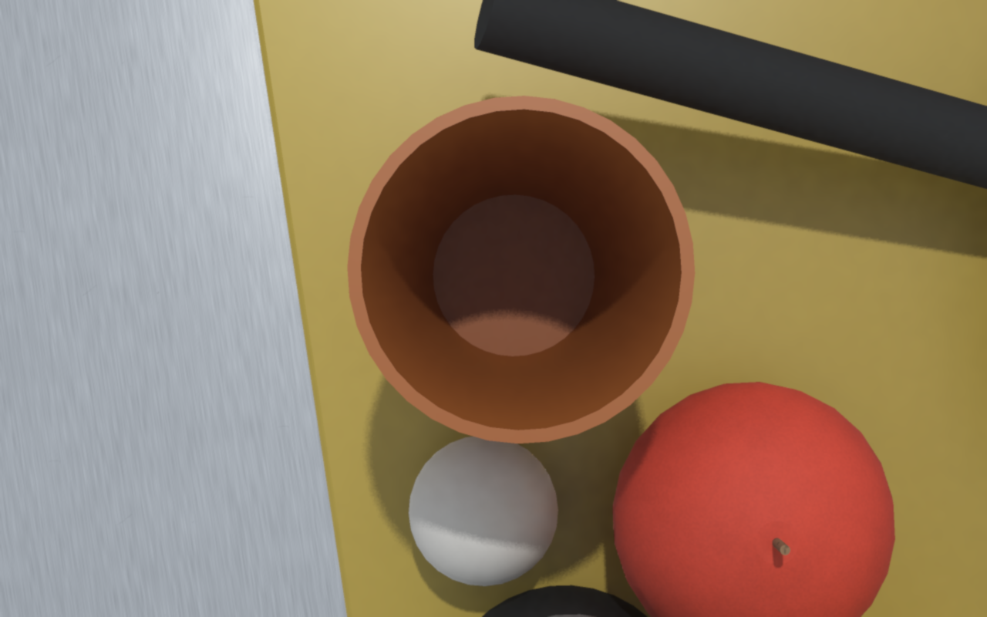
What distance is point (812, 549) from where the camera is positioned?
1.197 ft

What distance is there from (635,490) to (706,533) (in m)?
0.026

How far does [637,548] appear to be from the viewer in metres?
0.382

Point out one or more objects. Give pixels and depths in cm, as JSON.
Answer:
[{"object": "cup", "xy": [520, 269], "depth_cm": 43.0}]

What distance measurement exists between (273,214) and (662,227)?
0.760 metres

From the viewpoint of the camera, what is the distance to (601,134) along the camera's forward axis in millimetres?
323

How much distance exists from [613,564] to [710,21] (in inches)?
6.56

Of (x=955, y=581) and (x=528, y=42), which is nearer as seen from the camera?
(x=528, y=42)

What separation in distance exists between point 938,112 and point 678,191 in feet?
0.273

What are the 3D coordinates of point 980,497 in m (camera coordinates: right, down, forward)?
(0.147, 0.057, 0.435)

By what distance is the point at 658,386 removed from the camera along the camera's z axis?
1.426 feet

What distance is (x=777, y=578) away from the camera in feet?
1.198

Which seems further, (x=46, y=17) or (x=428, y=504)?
(x=46, y=17)

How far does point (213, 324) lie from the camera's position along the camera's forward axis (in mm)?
1065

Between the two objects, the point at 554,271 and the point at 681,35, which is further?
the point at 554,271

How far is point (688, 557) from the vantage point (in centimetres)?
37.0

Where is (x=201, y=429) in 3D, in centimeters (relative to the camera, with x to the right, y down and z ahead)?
(-21.6, 9.0, 106.5)

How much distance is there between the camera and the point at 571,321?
430 millimetres
